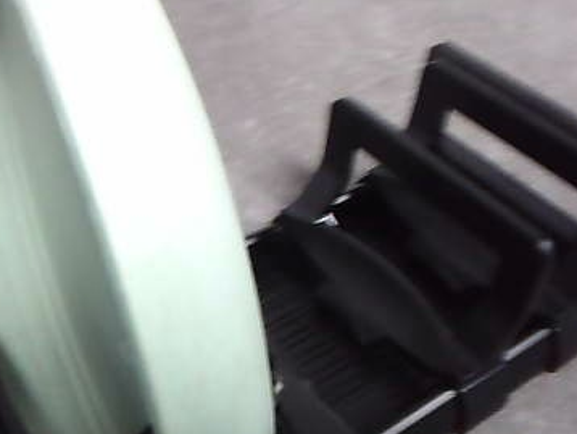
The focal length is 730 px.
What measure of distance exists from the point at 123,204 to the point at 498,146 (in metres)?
0.29

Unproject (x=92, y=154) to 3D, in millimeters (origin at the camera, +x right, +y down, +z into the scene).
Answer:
(-20, -6, 73)

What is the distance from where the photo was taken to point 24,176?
0.18 metres

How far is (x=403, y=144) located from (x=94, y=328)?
0.489 feet

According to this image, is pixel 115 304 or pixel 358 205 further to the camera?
pixel 358 205

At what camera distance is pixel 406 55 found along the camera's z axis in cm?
46.6

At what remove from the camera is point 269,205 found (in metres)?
0.36

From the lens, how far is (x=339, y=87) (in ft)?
1.43

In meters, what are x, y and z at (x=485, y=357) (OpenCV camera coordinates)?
(0.069, 0.050, 0.262)

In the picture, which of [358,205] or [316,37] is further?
[316,37]

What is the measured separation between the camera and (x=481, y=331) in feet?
0.87

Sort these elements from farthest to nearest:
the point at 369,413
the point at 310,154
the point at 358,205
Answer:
the point at 310,154 → the point at 358,205 → the point at 369,413

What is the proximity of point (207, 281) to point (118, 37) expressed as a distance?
2.9cm

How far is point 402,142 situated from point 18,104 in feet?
0.50

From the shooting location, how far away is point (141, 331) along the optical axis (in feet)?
0.25

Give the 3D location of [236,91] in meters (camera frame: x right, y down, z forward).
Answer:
(-0.031, -0.073, 0.429)

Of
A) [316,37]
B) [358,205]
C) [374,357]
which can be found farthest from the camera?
[316,37]

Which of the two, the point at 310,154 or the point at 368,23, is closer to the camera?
the point at 310,154

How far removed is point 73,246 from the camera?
16.8 cm

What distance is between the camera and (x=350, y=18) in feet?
1.63

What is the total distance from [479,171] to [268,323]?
0.11 meters

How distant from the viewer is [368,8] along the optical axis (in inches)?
20.02

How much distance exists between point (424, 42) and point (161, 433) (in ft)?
1.42
